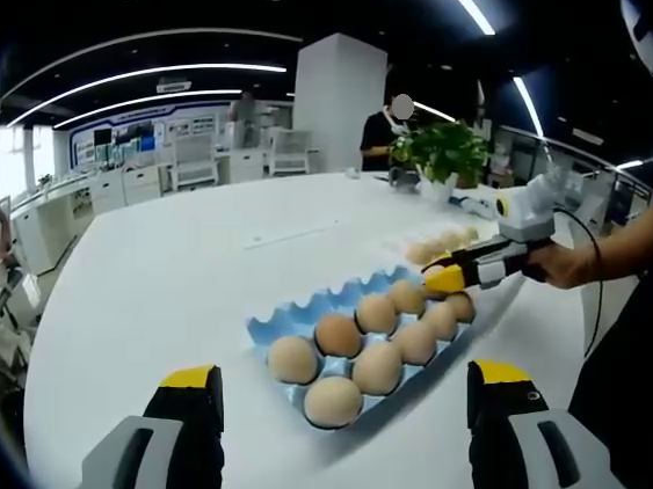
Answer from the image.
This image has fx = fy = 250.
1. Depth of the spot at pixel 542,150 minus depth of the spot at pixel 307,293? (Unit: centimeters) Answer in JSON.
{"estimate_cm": 350.4}
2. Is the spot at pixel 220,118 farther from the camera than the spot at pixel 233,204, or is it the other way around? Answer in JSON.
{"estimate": "spot at pixel 220,118"}
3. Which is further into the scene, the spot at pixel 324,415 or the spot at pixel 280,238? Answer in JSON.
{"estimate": "spot at pixel 280,238"}
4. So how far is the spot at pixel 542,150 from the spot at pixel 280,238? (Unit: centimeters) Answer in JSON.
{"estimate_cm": 657.5}
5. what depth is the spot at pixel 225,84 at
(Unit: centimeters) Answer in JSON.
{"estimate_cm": 492.9}
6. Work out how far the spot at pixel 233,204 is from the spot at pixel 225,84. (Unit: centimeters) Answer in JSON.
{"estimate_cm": 625.0}
